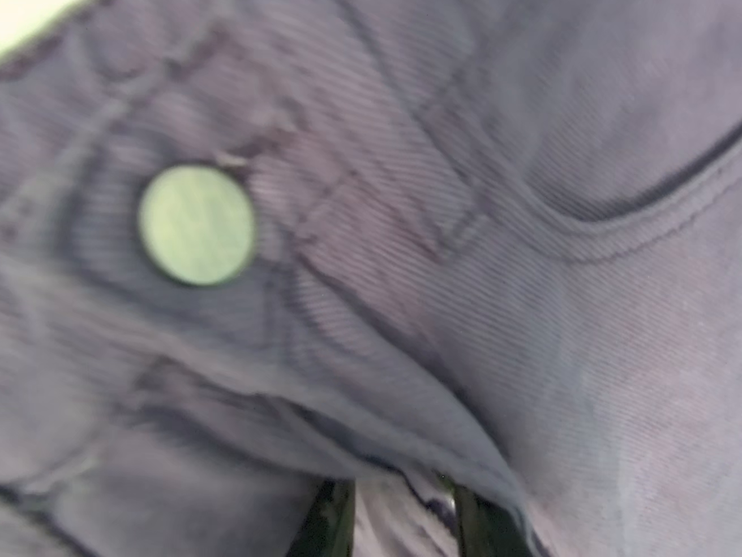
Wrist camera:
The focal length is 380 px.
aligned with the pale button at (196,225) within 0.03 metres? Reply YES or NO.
NO

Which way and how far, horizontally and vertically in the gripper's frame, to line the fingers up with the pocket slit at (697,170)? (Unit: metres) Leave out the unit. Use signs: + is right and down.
[0.073, -0.062]

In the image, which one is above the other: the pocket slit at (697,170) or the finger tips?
the pocket slit at (697,170)

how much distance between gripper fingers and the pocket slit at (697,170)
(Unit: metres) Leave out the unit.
0.100

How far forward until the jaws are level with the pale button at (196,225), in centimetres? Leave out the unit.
1.3

